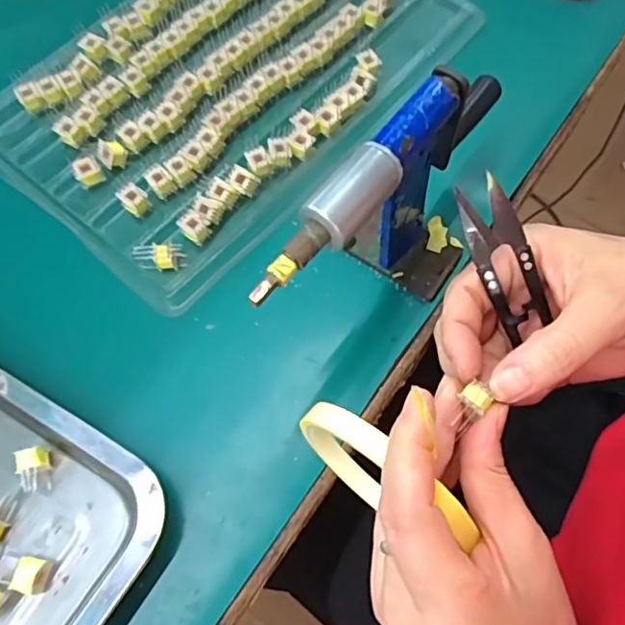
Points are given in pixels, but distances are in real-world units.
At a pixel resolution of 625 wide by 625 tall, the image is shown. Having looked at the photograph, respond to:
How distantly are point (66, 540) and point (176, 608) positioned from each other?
0.226 feet

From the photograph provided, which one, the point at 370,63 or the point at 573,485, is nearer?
the point at 573,485

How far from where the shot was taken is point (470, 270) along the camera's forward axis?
0.25 meters

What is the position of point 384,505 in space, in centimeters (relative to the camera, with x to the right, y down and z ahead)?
(2.4, 6.3, 18.8)

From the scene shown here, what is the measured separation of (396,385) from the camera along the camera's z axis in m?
0.35

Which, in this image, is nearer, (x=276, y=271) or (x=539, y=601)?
(x=539, y=601)

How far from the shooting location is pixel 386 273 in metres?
0.37

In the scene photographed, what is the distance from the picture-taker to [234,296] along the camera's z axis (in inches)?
14.83

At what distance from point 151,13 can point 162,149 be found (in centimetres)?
10.6

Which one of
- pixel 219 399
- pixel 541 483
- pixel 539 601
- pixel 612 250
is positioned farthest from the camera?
pixel 541 483

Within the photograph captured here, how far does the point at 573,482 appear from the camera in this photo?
1.251ft

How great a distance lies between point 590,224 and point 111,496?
3.862ft

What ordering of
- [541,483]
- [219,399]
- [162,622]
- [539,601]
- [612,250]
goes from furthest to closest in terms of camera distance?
[541,483] > [219,399] > [162,622] > [612,250] > [539,601]

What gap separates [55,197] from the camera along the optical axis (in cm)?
40.2

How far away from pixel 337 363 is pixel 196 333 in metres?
0.09

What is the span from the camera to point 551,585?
0.20 metres

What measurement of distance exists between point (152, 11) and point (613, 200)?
108.7cm

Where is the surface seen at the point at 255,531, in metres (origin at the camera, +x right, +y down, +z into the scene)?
(-0.030, 0.119, 0.318)

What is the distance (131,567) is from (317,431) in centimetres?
11.9

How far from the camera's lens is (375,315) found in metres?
0.36

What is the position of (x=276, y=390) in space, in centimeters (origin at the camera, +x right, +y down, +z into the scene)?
(-2.1, 4.7, 35.1)

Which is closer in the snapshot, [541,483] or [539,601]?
[539,601]

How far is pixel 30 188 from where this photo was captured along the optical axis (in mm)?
403
